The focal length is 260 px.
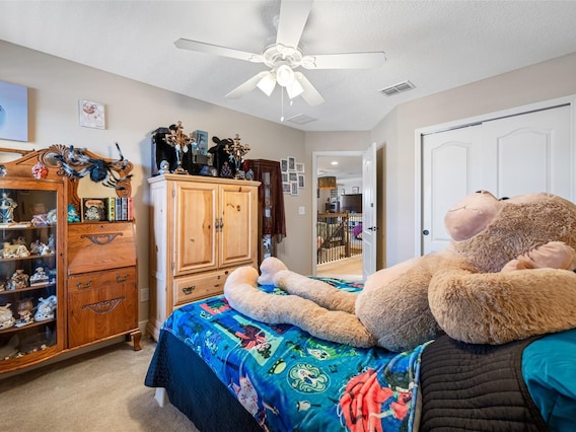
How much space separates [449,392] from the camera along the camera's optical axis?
643mm

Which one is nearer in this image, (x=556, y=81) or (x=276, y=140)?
(x=556, y=81)

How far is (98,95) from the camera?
7.66 feet

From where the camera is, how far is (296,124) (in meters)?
3.71

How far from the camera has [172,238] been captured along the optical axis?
229cm

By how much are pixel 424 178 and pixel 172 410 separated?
302cm

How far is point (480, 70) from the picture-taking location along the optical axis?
2273 mm

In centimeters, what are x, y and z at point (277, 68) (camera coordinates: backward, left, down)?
(-174, 7, -99)

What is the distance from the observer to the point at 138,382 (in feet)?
6.11

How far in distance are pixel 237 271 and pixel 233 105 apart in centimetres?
220

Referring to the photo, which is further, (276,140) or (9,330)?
(276,140)

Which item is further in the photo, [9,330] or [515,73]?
[515,73]

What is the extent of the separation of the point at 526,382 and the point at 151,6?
2.33 meters

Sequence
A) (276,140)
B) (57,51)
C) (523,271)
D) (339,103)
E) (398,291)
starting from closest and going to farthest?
(523,271) → (398,291) → (57,51) → (339,103) → (276,140)

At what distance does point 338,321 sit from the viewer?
3.57 feet

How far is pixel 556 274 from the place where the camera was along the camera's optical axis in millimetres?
673

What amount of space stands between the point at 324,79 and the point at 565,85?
6.38 feet

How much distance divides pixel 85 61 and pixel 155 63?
0.58 meters

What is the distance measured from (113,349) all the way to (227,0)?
2.81m

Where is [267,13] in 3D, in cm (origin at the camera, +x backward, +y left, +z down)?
(-161, 13, -125)

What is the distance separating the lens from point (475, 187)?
2.54m

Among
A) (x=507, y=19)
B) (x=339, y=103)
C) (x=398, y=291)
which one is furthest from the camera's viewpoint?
(x=339, y=103)

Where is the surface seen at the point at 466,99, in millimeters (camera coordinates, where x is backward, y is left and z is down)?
(-2541, -1779, -1152)
